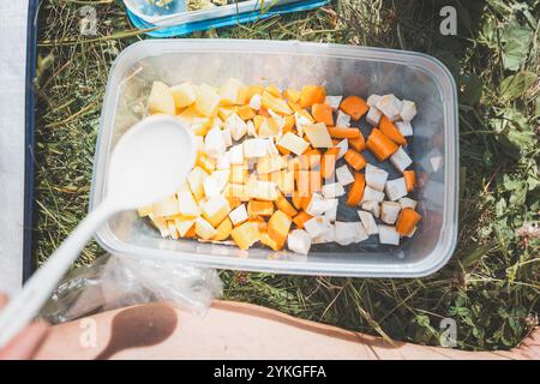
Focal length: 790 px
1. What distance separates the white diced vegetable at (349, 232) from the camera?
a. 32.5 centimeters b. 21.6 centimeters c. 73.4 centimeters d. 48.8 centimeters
d.
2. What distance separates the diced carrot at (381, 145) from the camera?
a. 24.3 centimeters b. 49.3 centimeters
b.
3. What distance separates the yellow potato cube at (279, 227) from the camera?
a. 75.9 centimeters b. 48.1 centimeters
b.
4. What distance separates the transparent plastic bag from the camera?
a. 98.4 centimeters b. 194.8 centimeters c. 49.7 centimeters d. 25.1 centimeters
c.
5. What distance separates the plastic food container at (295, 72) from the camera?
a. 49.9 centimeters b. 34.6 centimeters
a.
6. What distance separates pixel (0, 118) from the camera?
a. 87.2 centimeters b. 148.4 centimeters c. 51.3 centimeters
c.
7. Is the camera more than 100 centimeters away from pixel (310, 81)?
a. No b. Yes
a.
